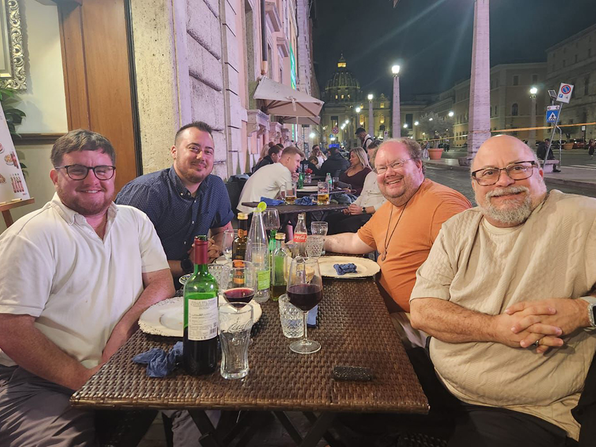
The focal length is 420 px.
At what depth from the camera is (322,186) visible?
5554 mm

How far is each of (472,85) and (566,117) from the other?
2400 inches

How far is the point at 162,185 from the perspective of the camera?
2920 mm

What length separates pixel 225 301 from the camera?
5.26 feet

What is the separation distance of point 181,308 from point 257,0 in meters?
9.61

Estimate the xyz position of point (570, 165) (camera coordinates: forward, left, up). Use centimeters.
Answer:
(2263, -1463, 314)

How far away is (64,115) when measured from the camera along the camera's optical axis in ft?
12.5

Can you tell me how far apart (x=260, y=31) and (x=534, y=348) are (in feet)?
32.4

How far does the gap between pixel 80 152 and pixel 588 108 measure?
73557 millimetres

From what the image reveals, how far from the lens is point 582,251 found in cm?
162

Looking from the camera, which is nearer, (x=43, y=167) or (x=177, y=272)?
(x=177, y=272)

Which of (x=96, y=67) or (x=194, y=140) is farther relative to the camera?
(x=96, y=67)

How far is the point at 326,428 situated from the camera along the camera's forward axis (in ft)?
4.12

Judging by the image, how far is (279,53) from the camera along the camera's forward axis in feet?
50.6

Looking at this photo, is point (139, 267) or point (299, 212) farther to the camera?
point (299, 212)

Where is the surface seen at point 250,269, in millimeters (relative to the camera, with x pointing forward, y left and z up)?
(1779, 205, -198)

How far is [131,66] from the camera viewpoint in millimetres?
3661

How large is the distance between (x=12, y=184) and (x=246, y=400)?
281cm

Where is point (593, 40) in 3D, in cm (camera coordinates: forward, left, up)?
(5950, -4156, 2579)

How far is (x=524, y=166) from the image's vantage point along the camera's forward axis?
6.07ft

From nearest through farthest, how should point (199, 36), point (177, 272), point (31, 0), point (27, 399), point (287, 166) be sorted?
point (27, 399), point (177, 272), point (31, 0), point (199, 36), point (287, 166)

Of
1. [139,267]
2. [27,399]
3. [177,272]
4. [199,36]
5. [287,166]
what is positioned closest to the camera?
[27,399]

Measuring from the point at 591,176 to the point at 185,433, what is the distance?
17402mm
